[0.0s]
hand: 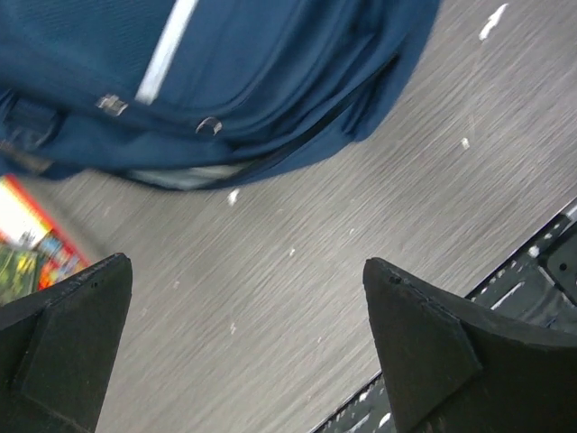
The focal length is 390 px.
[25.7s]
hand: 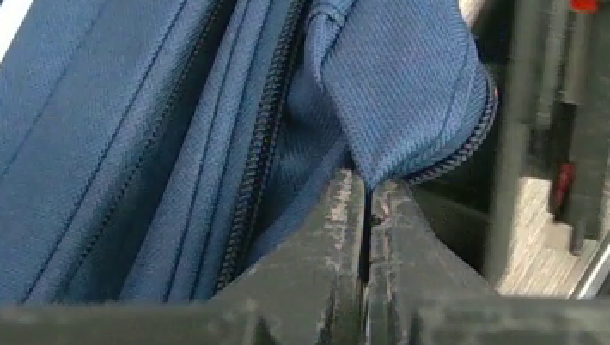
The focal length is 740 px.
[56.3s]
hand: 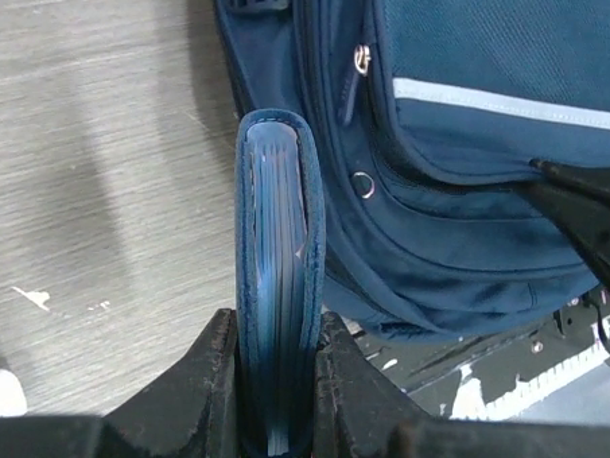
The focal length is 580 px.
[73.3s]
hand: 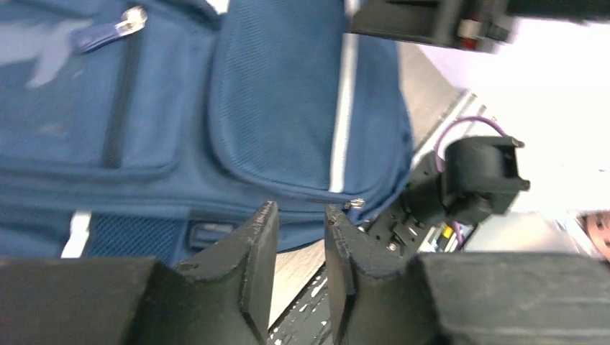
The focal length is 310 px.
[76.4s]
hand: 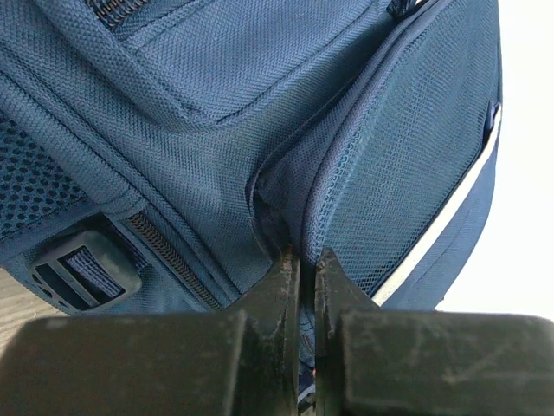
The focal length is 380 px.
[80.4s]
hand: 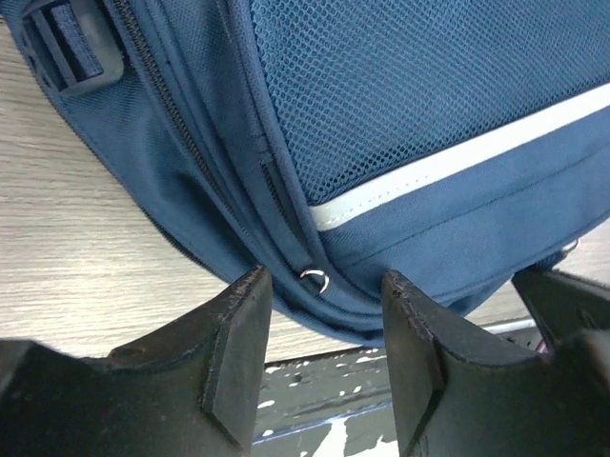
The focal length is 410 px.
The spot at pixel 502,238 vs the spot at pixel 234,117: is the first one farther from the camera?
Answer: yes
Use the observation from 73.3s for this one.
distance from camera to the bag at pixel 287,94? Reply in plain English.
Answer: Relative to the camera, the bag at pixel 287,94 sits at a depth of 230mm.
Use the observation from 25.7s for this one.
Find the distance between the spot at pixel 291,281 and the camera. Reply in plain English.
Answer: Along the camera's viewing axis, the spot at pixel 291,281 is 91mm out.
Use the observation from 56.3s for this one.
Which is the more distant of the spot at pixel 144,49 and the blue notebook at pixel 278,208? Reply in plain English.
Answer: Given the spot at pixel 144,49 and the blue notebook at pixel 278,208, the farther one from the lens is the spot at pixel 144,49.
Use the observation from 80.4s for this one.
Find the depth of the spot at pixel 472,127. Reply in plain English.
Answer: By my estimate, the spot at pixel 472,127 is 144mm from the camera.
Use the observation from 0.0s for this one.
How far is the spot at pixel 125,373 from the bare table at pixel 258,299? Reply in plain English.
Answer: The bare table at pixel 258,299 lies at a distance from the spot at pixel 125,373 of about 125mm.
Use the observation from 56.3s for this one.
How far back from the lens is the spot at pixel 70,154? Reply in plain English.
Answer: Seen from the camera, the spot at pixel 70,154 lies at a depth of 336mm.
